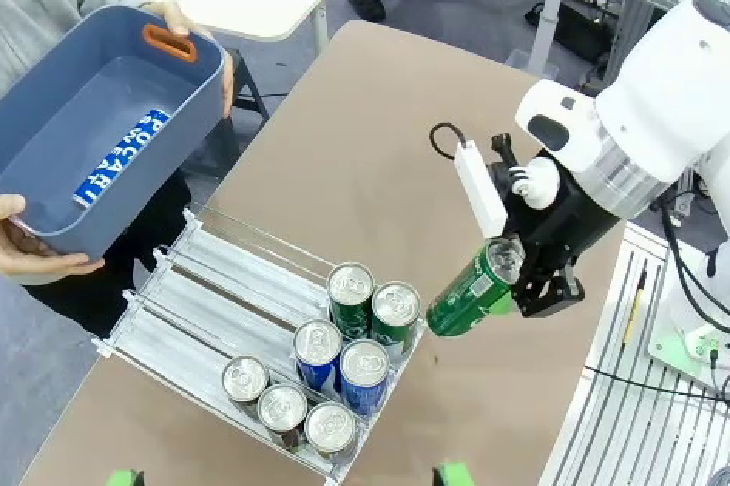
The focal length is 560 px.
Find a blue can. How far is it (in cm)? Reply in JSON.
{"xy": [366, 357], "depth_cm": 56.1}
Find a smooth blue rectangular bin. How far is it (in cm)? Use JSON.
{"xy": [119, 67], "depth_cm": 63.9}
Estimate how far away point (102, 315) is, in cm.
98.9
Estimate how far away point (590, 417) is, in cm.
76.6
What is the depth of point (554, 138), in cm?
36.1
